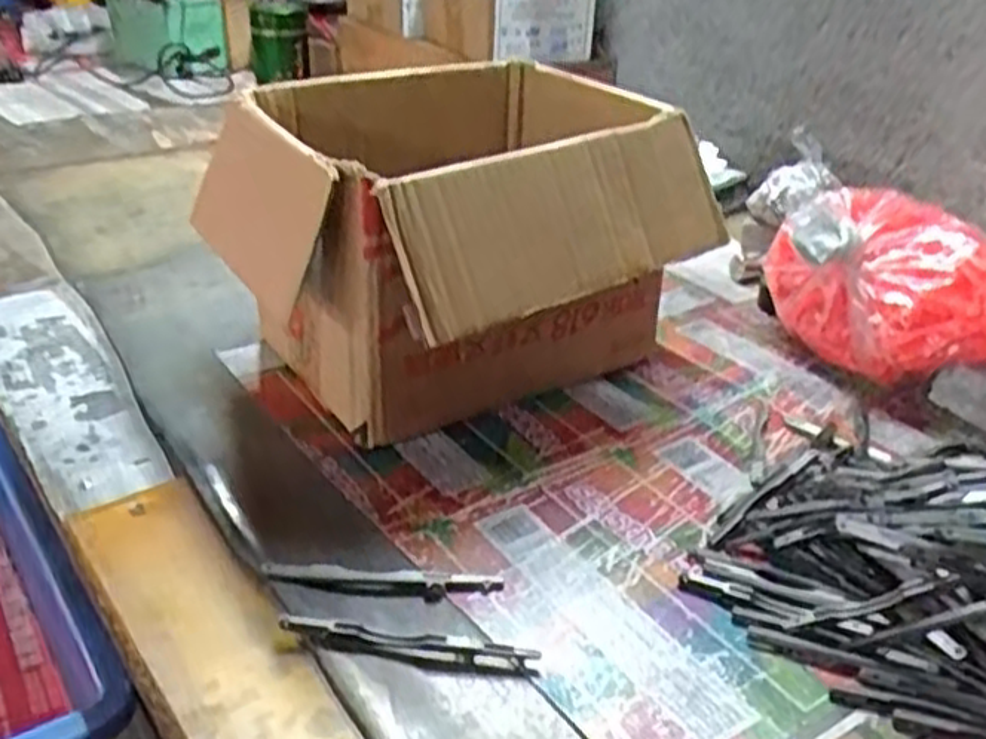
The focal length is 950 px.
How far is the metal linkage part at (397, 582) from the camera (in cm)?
40.8
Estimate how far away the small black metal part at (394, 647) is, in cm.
37.2
